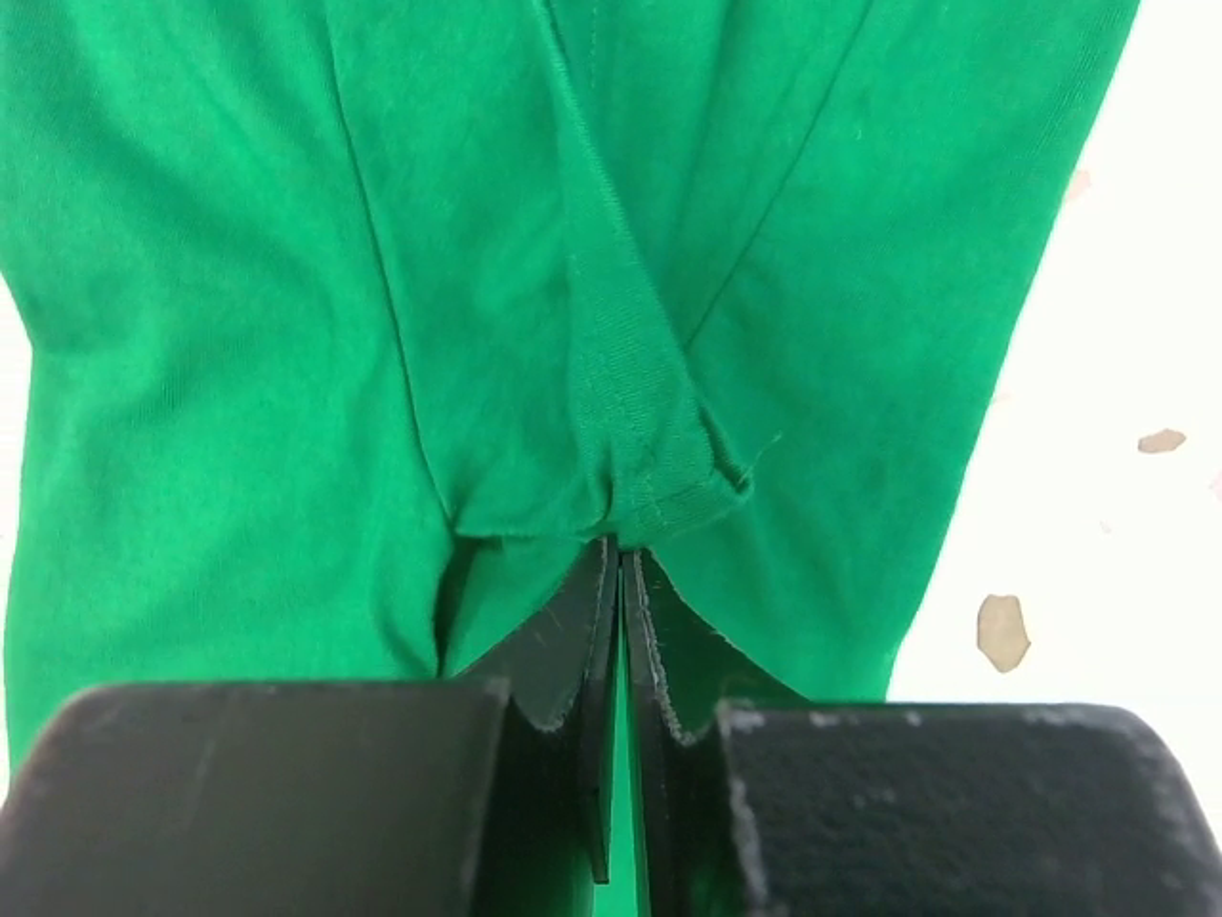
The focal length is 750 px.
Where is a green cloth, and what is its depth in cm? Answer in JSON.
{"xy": [417, 297], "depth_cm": 15.8}
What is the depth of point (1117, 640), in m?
0.170
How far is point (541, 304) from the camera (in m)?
0.159
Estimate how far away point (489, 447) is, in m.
0.163
